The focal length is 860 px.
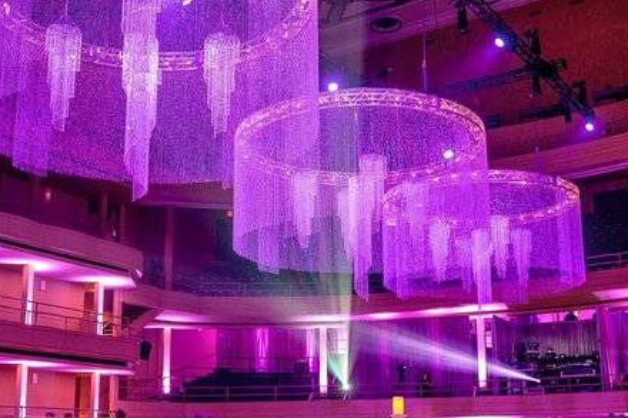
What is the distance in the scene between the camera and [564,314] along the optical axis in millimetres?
24355

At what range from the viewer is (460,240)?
43.8 feet

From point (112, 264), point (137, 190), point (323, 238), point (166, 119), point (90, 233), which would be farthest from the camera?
point (90, 233)

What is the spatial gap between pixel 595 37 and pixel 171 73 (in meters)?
17.7

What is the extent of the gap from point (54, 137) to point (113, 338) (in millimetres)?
10331

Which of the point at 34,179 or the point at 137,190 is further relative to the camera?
the point at 34,179

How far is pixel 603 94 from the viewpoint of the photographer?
75.9 feet

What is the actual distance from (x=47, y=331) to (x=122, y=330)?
3.82 meters

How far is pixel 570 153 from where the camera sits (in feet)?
69.0

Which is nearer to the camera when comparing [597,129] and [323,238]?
[323,238]

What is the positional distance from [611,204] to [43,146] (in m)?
19.1

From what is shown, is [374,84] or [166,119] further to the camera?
[374,84]

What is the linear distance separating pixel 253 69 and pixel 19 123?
214cm

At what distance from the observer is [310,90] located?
7460 millimetres

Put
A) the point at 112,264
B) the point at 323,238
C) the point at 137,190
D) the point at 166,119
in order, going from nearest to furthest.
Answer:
1. the point at 137,190
2. the point at 166,119
3. the point at 323,238
4. the point at 112,264

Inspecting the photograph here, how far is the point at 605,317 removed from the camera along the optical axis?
2211 cm

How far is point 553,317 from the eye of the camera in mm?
24763

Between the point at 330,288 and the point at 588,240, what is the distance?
7.08m

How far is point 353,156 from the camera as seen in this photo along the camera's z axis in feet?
36.6

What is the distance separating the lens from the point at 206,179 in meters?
9.62

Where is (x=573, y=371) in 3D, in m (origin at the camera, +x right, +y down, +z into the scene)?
(7.07, 4.46, 23.66)

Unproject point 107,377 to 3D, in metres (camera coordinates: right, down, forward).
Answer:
(-5.62, 4.59, 23.07)

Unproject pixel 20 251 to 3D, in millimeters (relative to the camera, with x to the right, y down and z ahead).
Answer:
(-6496, 951, 18818)
